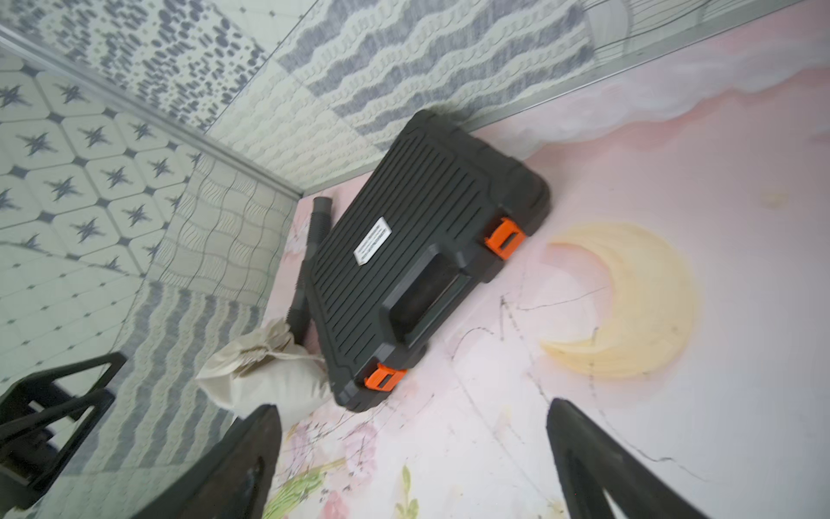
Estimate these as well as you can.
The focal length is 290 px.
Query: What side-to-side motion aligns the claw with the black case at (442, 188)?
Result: 3.8 cm right
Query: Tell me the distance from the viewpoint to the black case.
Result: 38.1 cm
